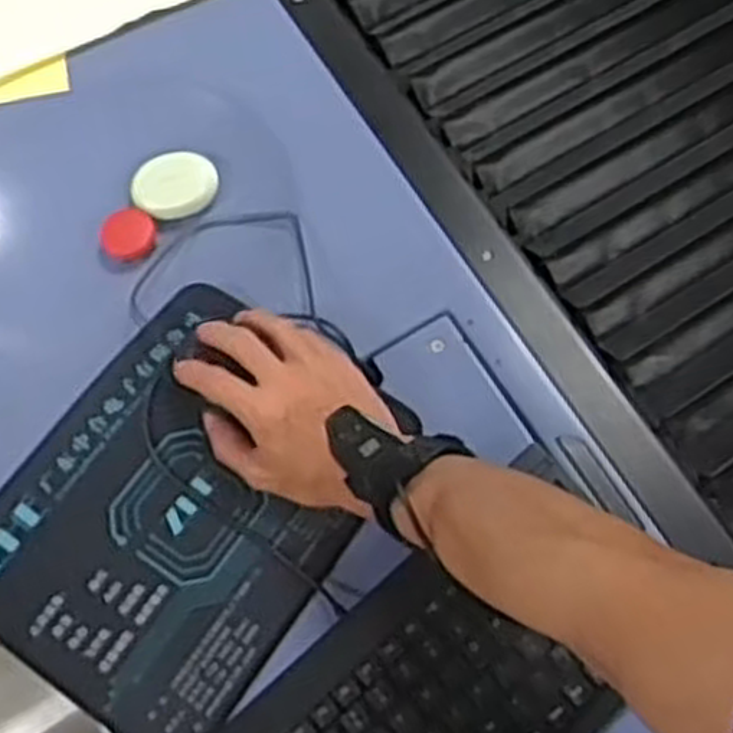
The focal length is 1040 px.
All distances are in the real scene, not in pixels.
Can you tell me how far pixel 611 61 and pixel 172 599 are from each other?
0.494 m

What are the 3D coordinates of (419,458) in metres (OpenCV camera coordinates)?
(0.031, 0.051, 0.591)

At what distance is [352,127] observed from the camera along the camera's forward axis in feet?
2.532

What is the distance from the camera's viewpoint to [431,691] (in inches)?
24.12

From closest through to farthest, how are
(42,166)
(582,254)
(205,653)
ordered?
(205,653) < (582,254) < (42,166)

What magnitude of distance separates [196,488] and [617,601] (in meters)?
0.357

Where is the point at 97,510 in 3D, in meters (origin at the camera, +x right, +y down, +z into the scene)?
(-0.169, 0.090, 0.698)

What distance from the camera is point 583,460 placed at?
668mm

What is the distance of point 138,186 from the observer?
2.569 feet

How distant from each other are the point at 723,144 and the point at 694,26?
4.43 inches

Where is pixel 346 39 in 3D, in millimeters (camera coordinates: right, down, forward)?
(-15, -255, 801)

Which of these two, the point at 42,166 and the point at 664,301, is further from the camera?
the point at 42,166

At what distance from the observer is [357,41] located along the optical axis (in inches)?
31.53

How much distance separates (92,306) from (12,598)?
20.4 centimetres

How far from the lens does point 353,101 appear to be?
2.560ft

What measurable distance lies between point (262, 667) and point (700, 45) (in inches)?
21.33

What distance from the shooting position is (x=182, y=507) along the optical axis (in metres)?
0.691

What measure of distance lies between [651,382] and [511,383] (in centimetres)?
9.6

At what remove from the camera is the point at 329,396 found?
0.640 metres

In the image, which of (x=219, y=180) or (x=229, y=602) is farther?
(x=219, y=180)

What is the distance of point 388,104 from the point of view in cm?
77.8

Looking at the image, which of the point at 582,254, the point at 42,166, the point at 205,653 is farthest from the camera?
the point at 42,166

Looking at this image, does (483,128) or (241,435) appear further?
(483,128)
